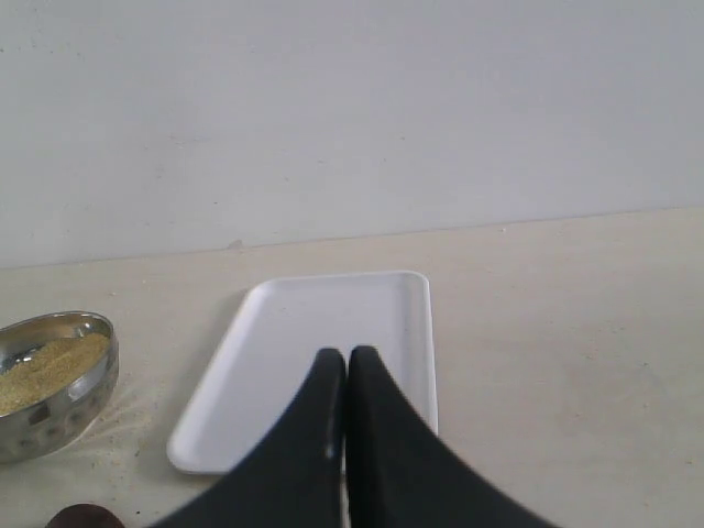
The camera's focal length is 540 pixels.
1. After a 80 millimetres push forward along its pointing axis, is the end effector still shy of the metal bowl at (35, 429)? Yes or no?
yes
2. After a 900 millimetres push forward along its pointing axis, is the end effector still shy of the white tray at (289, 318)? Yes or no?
no
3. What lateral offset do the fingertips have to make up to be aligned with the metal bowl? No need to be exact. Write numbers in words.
two hundred twelve millimetres to the left
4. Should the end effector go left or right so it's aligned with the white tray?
left
